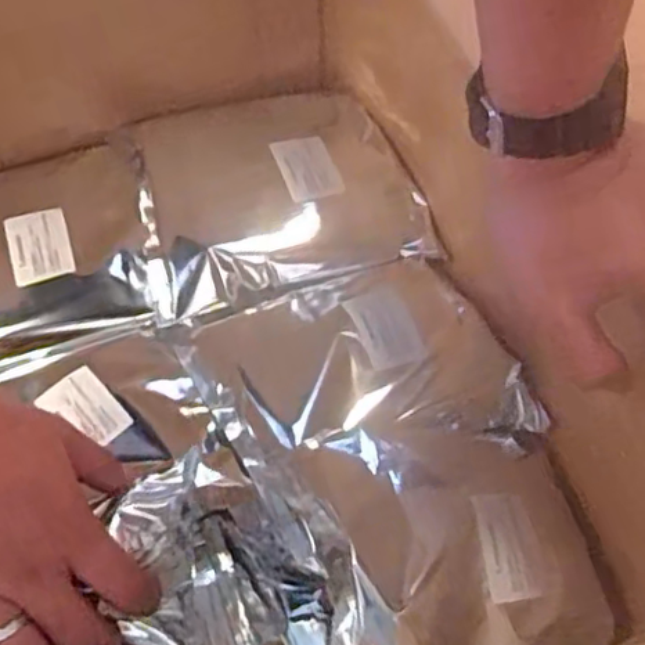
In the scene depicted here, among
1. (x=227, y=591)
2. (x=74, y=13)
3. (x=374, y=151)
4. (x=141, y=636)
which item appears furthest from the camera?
(x=374, y=151)

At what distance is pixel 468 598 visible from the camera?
414 mm

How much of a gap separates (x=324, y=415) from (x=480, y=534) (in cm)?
12.0

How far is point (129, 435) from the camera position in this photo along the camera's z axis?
49.1cm

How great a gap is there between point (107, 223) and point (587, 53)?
386 mm

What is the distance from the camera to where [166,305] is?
1.798ft

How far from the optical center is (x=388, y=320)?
0.54m

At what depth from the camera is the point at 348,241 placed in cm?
59.3

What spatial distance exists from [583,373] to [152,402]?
27.5cm

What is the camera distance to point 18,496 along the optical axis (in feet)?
1.18

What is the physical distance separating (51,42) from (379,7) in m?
0.22

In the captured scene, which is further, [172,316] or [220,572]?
[172,316]

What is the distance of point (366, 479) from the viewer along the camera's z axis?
0.45 m

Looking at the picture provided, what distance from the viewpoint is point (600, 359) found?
35.5 cm

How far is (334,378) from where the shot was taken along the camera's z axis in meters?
0.51

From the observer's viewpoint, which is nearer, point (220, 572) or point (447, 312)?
point (220, 572)

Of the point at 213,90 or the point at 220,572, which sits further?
the point at 213,90

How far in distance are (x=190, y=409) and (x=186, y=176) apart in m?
0.17

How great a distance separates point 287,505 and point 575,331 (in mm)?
202

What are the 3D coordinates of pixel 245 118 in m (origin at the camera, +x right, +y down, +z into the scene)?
(-0.058, -0.155, 0.622)

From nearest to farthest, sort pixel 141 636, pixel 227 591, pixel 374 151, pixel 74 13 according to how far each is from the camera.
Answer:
pixel 141 636 → pixel 227 591 → pixel 74 13 → pixel 374 151

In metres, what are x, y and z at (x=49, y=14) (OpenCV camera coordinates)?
(-0.179, -0.201, 0.540)

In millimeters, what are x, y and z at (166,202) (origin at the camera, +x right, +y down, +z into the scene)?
(-109, -84, 571)
